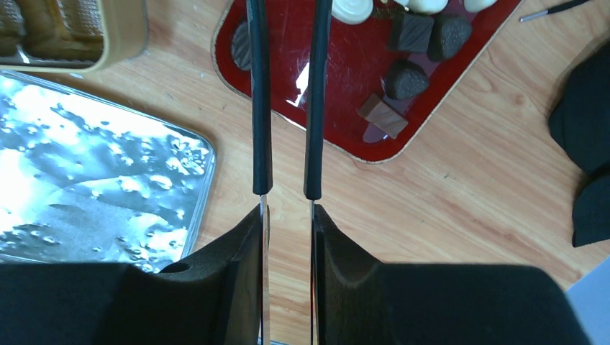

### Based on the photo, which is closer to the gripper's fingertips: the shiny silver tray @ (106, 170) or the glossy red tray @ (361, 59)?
The glossy red tray.

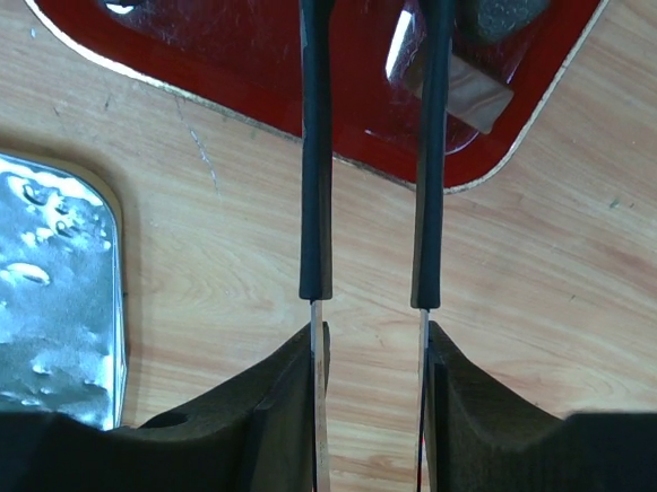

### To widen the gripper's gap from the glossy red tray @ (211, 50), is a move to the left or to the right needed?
Right.

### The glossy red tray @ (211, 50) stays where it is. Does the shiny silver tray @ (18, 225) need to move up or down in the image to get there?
Up.

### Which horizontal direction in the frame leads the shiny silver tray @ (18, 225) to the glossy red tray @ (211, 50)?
Right.

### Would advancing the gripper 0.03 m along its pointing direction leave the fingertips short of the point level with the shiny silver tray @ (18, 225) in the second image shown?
Yes.

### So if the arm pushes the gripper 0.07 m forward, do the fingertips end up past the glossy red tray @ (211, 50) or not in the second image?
No.

